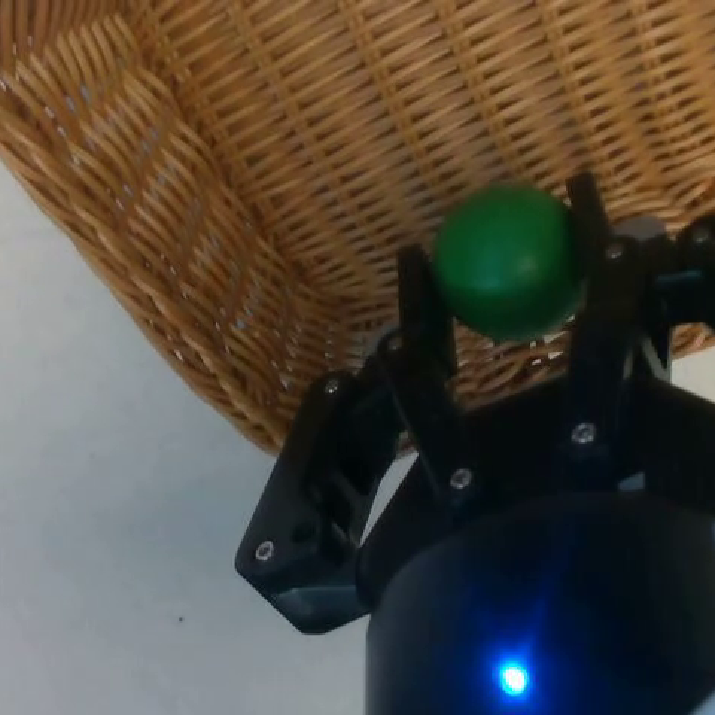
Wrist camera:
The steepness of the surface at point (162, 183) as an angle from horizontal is 67°.
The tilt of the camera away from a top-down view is 36°.
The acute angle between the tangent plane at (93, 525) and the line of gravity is 90°.
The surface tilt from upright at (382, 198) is 89°.
